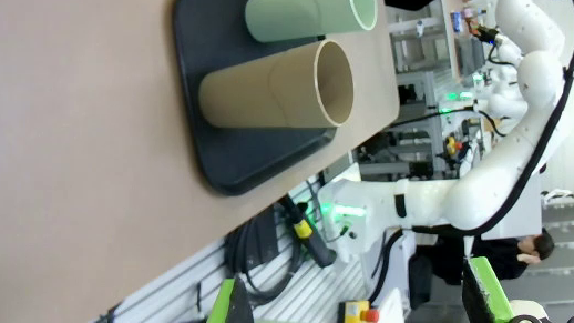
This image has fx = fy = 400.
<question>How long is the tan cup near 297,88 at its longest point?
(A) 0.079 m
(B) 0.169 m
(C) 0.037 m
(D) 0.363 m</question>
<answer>(B) 0.169 m</answer>
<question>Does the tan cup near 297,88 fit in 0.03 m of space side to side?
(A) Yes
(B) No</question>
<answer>(B) No</answer>
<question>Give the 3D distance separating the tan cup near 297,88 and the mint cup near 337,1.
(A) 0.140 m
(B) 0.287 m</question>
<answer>(A) 0.140 m</answer>
